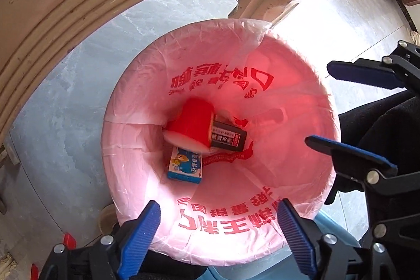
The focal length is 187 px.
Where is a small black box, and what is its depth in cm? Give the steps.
Pixel: (228, 138)
Endpoints: (225, 148), (230, 124)
Size in the image = sqrt((230 - 225)^2 + (148 - 124)^2) = 25 px
Physical size: about 5.2 cm
Distance = focal length * physical size / size in the image = 187 * 5.2 / 25 = 38.9 cm
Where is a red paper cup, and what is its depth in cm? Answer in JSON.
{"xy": [192, 125], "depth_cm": 31.3}
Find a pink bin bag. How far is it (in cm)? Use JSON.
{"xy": [135, 153], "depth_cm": 19.9}
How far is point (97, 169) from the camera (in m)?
0.380
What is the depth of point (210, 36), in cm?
15.5
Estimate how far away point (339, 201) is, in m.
0.571
